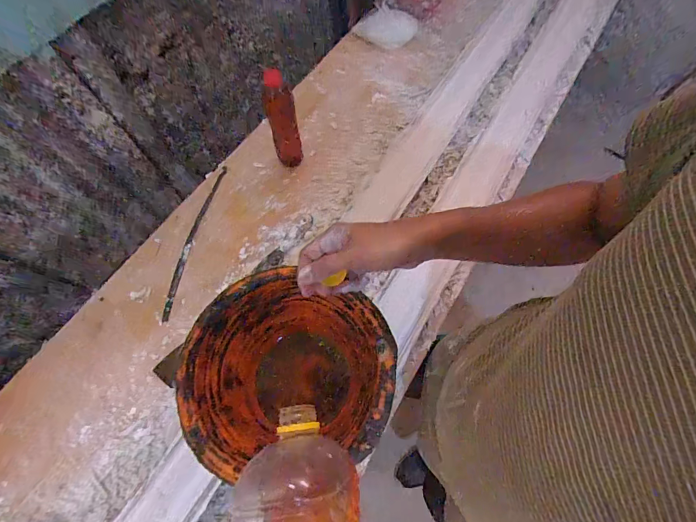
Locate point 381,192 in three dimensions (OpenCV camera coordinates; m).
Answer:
(0.070, -0.145, 0.739)

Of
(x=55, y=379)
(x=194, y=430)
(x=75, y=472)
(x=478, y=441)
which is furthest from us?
(x=55, y=379)

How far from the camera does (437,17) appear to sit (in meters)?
0.992

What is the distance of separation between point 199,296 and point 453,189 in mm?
557

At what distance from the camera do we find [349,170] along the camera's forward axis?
0.797 metres

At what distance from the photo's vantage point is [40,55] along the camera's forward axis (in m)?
0.789

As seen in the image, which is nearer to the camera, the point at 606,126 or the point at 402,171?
the point at 402,171

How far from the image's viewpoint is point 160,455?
1.840ft

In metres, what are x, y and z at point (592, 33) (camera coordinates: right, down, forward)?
(0.681, -0.634, 0.972)

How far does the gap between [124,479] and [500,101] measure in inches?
41.99

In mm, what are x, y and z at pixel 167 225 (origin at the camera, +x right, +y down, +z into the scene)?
(-378, -76, 728)

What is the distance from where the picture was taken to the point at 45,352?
64.8 centimetres

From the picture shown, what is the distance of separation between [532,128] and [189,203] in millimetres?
808

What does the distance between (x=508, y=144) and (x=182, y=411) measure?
2.652 feet

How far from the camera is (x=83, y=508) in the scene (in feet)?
1.755

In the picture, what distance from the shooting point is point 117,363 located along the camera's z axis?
0.630 m

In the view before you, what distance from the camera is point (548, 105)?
87.5 cm

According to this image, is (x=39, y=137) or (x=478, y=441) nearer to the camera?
(x=478, y=441)

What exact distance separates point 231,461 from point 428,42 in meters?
1.037

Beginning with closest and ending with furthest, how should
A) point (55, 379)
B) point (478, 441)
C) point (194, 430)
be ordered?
point (478, 441) < point (194, 430) < point (55, 379)

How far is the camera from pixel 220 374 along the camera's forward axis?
0.477 meters

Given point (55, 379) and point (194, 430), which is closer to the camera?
point (194, 430)

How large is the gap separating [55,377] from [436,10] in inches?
48.74
